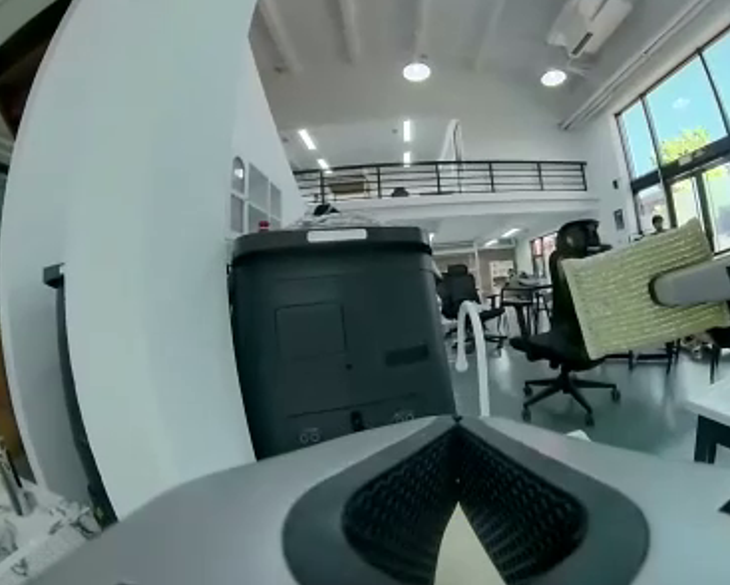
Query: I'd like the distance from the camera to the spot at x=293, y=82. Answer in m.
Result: Approximately 5.578 m.
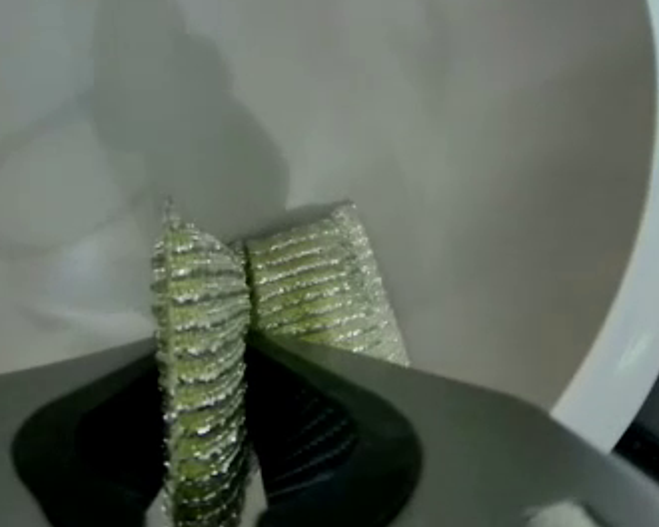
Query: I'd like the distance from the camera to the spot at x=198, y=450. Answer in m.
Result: Approximately 0.078 m.
